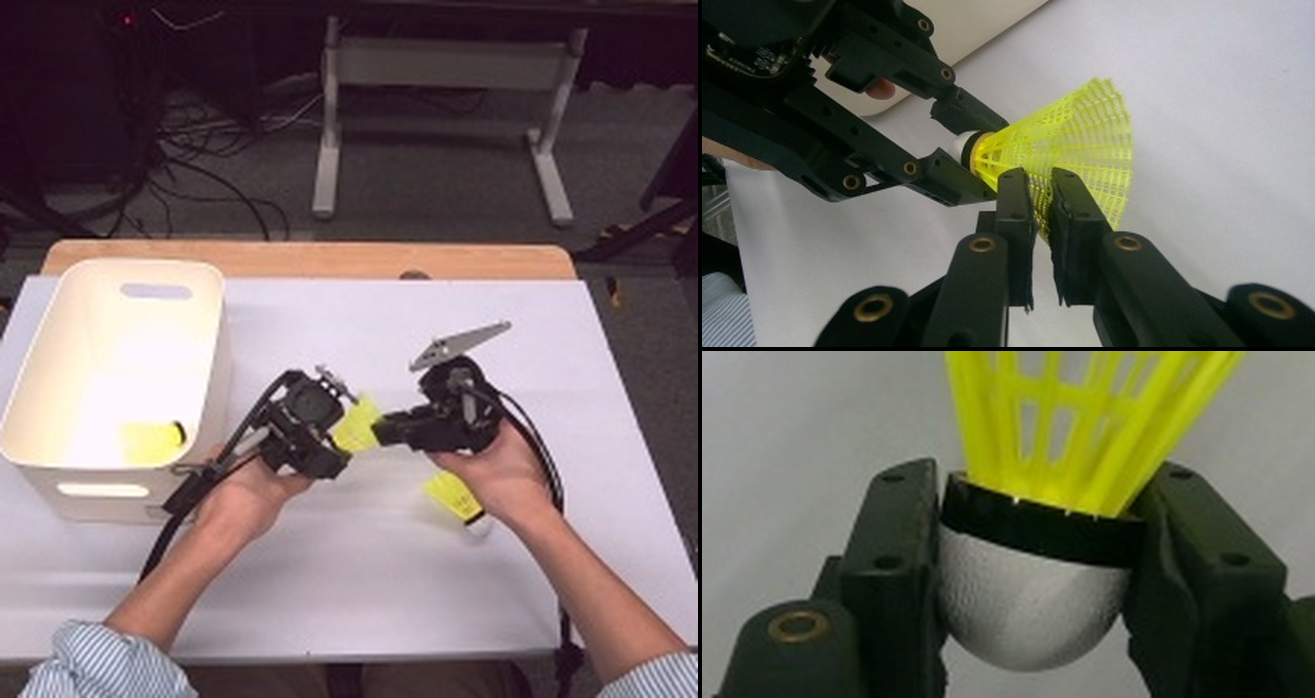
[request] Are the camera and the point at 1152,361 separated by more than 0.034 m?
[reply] Yep
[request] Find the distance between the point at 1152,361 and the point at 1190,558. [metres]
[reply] 0.024 m
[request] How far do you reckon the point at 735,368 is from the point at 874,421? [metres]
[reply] 0.035 m
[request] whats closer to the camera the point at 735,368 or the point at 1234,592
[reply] The point at 1234,592
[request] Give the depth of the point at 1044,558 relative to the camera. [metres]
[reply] 0.090 m
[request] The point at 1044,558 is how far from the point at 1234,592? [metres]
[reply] 0.024 m
